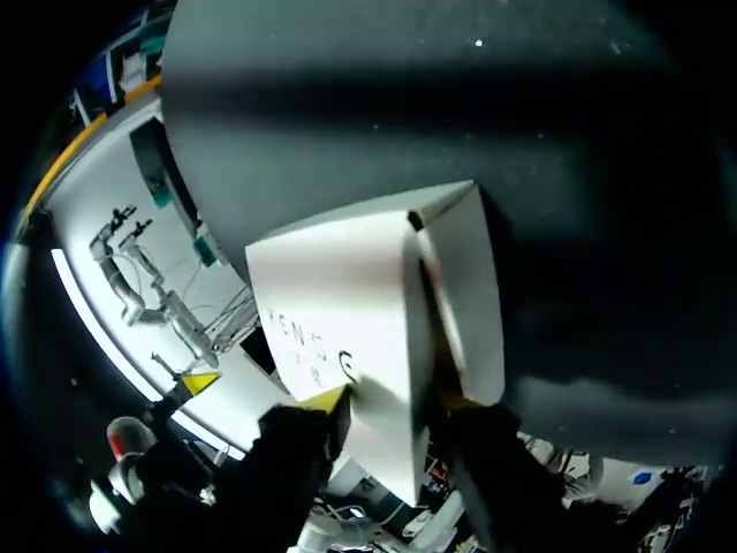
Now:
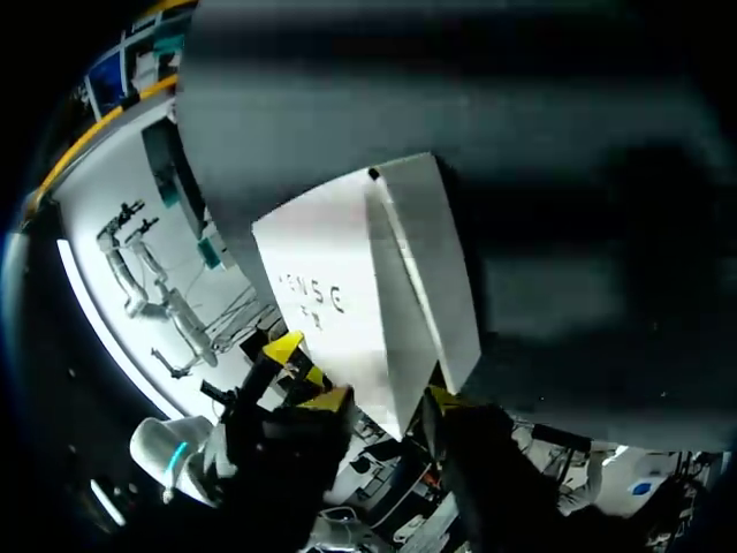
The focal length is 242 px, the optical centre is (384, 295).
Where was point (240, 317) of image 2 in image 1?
[239, 315]
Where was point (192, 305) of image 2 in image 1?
[191, 307]
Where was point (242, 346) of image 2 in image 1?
[242, 344]
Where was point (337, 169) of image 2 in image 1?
[348, 192]
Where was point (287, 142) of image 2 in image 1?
[282, 153]
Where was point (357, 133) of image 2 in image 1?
[376, 149]
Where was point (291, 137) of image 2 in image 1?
[287, 147]
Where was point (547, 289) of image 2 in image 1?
[587, 347]
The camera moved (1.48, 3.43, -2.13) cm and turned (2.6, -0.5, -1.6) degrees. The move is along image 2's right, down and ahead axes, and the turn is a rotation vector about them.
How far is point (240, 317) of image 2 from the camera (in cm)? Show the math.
In image 1: (239, 315)
Lens distortion: too large to triangulate
Depth ≈ 163.1 cm
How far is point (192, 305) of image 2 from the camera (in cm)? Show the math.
In image 1: (191, 307)
Lens distortion: too large to triangulate
Depth ≈ 225.1 cm
